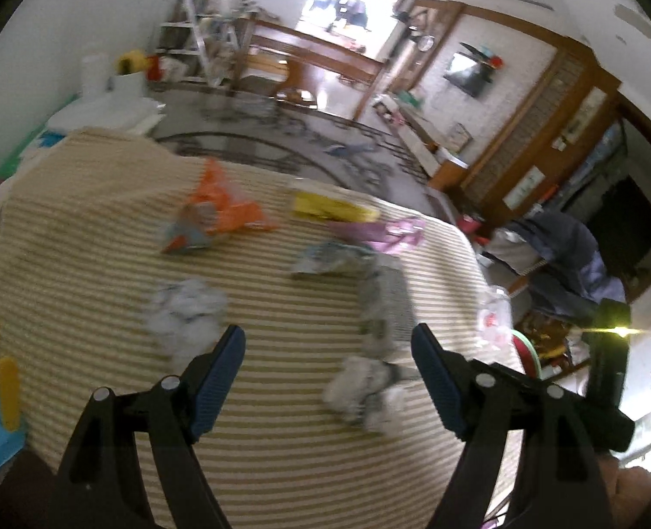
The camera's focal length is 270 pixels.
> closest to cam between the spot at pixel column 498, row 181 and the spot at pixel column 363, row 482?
spot at pixel column 363, row 482
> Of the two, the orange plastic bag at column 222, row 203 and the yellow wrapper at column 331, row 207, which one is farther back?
yellow wrapper
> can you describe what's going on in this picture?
a table covered with a striped beige cloth has crumpled wrappers and wads of paper scattered over it, with dark gripper jaws reaching in from the bottom. behind it is a cluttered room with a patterned floor, a wooden bench, a ladder and a wall-mounted screen.
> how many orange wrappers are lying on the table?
there's one orange wrapper on the table.
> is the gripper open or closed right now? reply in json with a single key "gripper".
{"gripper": "open"}
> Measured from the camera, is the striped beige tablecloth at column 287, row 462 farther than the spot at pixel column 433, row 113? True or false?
False
